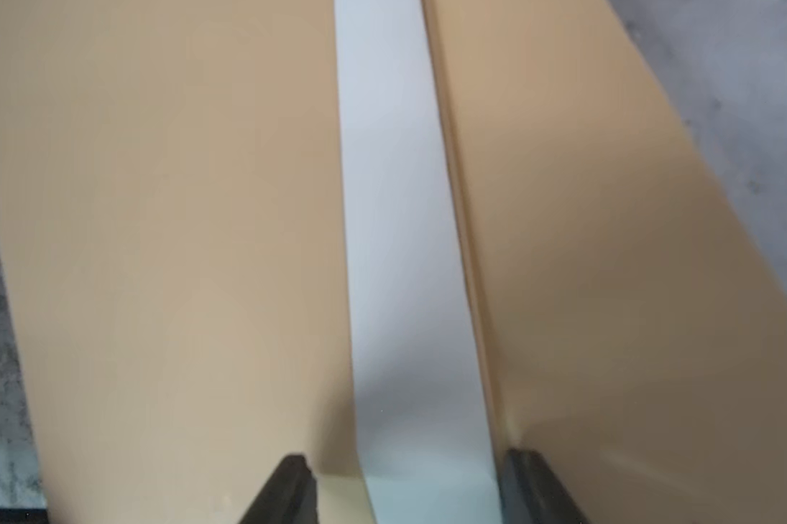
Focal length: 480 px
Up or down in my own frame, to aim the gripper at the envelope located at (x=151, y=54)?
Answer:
Up
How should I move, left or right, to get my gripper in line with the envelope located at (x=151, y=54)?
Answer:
Left
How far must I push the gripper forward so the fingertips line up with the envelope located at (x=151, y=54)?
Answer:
47 mm
